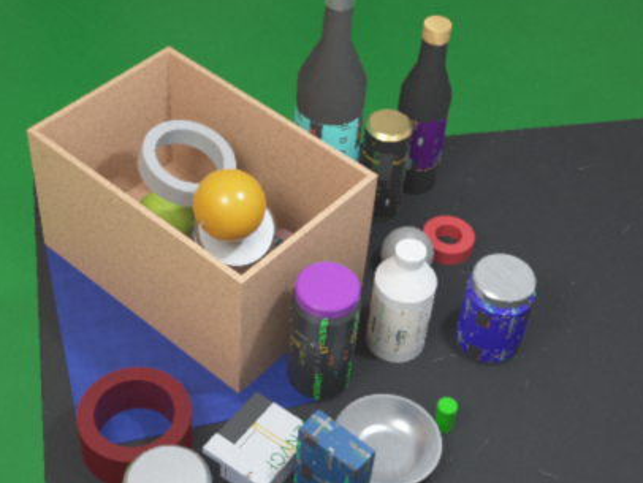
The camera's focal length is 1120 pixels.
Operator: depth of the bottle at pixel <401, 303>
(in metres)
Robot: 1.119 m
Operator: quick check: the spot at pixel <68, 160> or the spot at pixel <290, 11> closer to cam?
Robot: the spot at pixel <68, 160>
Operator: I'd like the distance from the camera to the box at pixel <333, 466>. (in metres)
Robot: 1.009 m
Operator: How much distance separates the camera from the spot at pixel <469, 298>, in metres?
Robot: 1.150 m
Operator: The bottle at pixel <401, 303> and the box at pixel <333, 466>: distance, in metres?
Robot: 0.190 m
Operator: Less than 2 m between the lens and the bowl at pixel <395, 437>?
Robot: yes
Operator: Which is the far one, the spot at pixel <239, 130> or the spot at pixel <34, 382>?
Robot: the spot at pixel <34, 382>
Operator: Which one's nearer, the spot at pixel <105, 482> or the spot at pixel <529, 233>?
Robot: the spot at pixel <105, 482>
